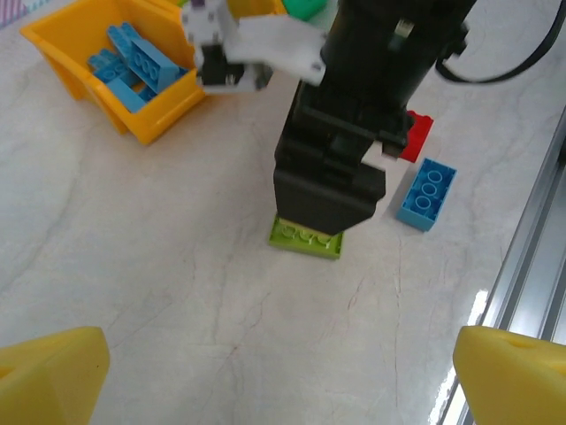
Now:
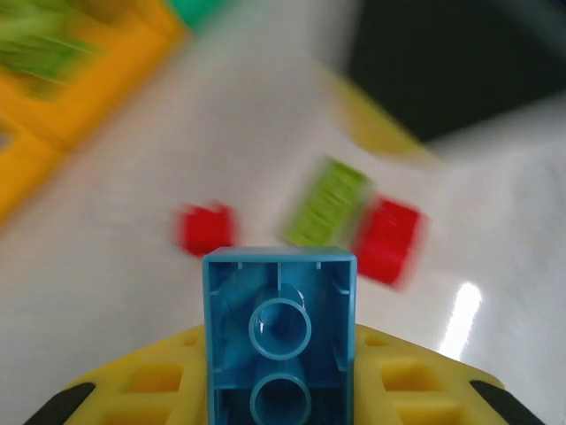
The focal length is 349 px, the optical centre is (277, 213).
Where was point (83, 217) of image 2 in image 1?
[230, 117]
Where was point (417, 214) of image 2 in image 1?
[432, 121]
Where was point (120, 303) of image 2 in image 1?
[253, 158]
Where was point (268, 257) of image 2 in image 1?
moved
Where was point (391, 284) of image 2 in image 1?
[414, 158]
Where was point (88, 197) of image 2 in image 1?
[233, 108]
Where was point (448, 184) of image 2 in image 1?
[453, 115]
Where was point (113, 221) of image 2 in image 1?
[248, 120]
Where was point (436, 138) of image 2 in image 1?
moved
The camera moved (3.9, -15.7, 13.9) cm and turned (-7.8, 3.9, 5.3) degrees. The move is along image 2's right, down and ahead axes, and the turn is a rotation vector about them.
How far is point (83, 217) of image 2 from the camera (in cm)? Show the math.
Same point in image 1: (230, 117)
Lens distortion: small
Corrected for the turn = (230, 117) rotated by (7.8, -3.9, -5.3) degrees = (191, 68)
Shift in y = 68 - 217 = -149 px
Pixels from centre = 68 - 213 = -145 px
Depth = (focal length * move down - pixels from centre * move ahead) / shift = (349 * (-15.7) - (-145) * 13.9) / (-149) = (-5479.3 - (-2015.5)) / (-149) = -3463.8 / (-149) = 23.2 cm
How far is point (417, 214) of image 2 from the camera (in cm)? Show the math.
Same point in image 1: (432, 121)
Lens distortion: small
Corrected for the turn = (432, 121) rotated by (7.8, -3.9, -5.3) degrees = (400, 58)
Shift in y = 58 - 214 = -156 px
Pixels from centre = 58 - 213 = -155 px
Depth = (focal length * move down - pixels from centre * move ahead) / shift = (349 * (-15.7) - (-155) * 13.9) / (-156) = (-5479.3 - (-2154.5)) / (-156) = -3324.8 / (-156) = 21.3 cm
